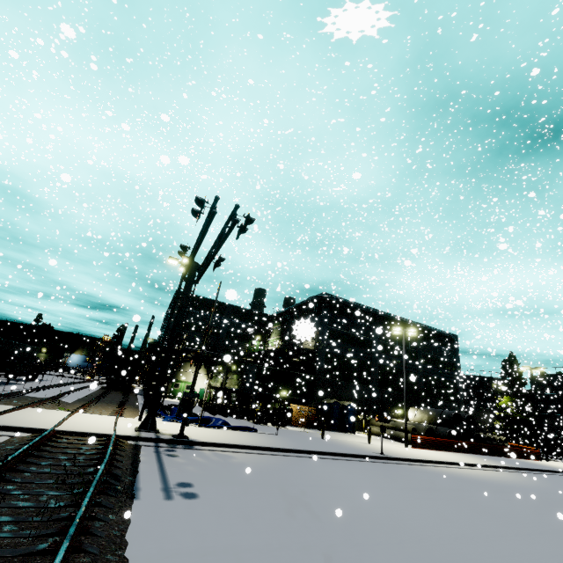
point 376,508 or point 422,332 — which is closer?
point 376,508

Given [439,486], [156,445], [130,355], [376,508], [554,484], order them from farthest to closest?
1. [130,355]
2. [554,484]
3. [439,486]
4. [156,445]
5. [376,508]

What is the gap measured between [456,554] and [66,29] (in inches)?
456

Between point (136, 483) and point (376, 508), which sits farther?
point (376, 508)

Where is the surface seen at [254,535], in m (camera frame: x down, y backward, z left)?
(5.16, -5.72, 0.55)

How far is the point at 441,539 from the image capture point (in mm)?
6926

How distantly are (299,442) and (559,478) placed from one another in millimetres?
20408

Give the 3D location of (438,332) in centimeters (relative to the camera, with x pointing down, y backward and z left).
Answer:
(726, -3969, -2214)

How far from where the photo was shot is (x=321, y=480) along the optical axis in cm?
1048

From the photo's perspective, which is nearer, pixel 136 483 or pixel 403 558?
pixel 403 558

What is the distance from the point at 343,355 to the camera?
111 feet

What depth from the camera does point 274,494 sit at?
823 cm

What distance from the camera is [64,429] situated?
10.9 meters

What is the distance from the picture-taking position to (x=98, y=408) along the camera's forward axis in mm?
18188

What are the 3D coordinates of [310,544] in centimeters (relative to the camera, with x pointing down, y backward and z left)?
(532, -568, -58)

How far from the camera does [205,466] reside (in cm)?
997

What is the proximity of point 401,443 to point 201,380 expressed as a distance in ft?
88.9

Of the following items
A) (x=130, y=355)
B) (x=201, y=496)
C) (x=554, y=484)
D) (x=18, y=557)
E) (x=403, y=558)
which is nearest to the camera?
(x=18, y=557)

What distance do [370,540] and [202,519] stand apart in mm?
3760

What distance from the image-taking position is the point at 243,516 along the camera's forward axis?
6473 millimetres

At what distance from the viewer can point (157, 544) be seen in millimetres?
4867

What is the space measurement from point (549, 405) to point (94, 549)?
6480cm

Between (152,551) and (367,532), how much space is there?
485 centimetres
